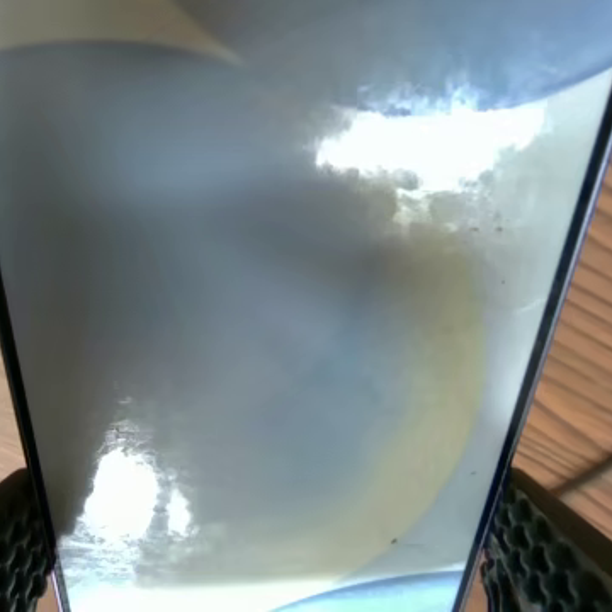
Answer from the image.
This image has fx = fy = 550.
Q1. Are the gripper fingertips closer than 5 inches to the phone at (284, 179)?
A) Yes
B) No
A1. A

